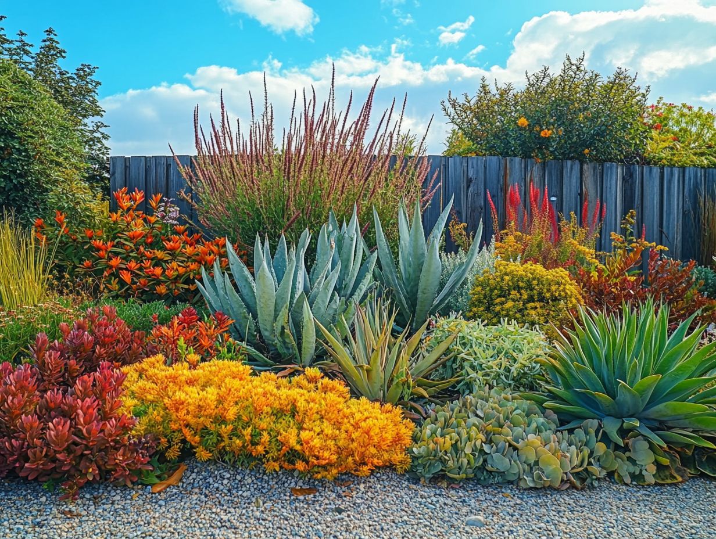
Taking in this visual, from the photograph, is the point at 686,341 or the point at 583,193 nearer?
the point at 686,341

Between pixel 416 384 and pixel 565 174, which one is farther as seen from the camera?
pixel 565 174

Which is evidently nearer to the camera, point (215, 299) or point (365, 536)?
point (365, 536)

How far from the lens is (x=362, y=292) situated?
4289 mm

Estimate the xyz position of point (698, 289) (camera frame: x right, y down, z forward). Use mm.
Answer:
(4041, 238, 7062)

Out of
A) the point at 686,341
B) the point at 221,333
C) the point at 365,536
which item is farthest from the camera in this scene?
the point at 221,333

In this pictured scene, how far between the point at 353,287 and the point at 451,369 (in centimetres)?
119

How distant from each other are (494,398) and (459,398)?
0.71 ft

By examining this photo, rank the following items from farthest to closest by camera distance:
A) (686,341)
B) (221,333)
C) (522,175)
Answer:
(522,175) → (221,333) → (686,341)

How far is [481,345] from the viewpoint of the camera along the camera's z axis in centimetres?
367

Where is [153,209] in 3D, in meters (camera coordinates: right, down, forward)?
(-2.80, -0.82, 8.16)

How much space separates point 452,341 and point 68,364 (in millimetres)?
2126

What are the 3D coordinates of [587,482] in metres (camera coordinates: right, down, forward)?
(1.08, 1.00, 2.80)

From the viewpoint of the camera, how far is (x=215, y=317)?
3.83m

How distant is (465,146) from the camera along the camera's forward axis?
11.3 meters

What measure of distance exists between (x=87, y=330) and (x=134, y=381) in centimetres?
74

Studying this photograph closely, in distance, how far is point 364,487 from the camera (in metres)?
2.58

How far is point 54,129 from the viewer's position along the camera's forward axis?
718 cm

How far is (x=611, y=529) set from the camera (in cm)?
240

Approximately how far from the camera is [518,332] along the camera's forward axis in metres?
3.88

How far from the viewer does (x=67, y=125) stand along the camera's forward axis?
7.55 meters

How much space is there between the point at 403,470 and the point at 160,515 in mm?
1053

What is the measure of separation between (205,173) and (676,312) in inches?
184
